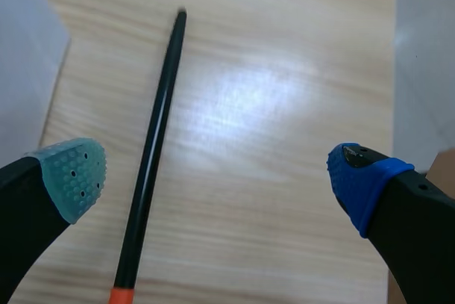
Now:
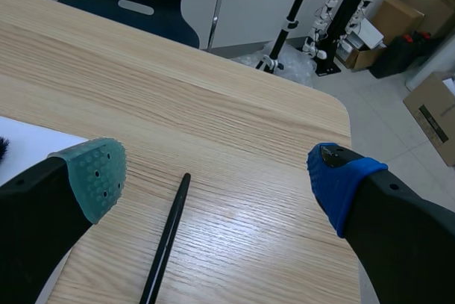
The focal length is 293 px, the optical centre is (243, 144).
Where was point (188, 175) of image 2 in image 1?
[182, 13]
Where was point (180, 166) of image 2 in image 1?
[170, 0]
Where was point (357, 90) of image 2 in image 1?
out of view
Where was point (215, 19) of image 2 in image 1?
out of view
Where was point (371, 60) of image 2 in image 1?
out of view
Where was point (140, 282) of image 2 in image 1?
[137, 142]
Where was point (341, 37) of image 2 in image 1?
out of view
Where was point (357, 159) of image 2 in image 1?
on the gripper
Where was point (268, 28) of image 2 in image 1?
out of view
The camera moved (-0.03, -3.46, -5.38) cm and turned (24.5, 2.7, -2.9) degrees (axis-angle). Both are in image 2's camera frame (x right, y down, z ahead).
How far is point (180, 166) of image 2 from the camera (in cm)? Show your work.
Same point in image 1: (170, 0)
Lens distortion: small
Corrected for the turn = (170, 0) rotated by (-24.5, -2.7, 2.9) degrees = (167, 131)
Parallax in y = 131 - 166 = -35 px
Pixels from centre = 131 - 144 = -13 px
Depth = (focal length * move down - pixels from centre * move ahead) / parallax = (293 * (-3.46) - (-13) * (-5.38)) / (-35) = (-1013.78 - 69.94) / (-35) = -1083.72 / (-35) = 31.0 cm
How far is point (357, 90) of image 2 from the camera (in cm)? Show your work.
Same point in image 1: out of view, so can't triangulate
Estimated depth: about 166.3 cm
